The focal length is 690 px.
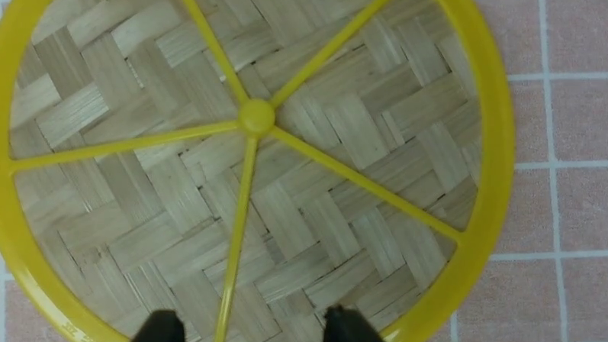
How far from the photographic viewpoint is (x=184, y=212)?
0.876 feet

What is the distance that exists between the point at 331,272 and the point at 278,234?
2.6 centimetres

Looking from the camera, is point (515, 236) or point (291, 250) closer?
point (291, 250)

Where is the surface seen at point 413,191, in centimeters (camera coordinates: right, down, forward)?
(4.4, 0.9, 28.5)

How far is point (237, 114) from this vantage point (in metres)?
0.271

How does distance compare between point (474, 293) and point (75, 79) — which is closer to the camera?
point (75, 79)

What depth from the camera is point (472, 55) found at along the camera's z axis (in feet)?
0.990

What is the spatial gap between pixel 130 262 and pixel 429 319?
123 mm

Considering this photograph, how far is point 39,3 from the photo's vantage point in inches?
10.90

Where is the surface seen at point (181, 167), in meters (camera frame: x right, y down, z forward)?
(-0.048, -0.001, 0.268)

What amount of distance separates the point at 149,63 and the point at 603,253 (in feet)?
0.702

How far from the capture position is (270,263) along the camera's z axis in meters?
0.271

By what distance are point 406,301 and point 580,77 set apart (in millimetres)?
134

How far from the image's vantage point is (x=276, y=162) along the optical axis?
0.271 metres

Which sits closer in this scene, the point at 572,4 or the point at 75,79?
the point at 75,79

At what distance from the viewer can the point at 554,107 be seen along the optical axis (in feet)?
1.061

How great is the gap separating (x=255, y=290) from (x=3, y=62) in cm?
13.7

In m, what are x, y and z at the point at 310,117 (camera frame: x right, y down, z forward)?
(0.002, -0.021, 0.277)

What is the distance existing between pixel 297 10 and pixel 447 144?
0.083 metres

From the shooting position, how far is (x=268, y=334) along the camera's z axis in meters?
0.271

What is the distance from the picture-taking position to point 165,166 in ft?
0.877
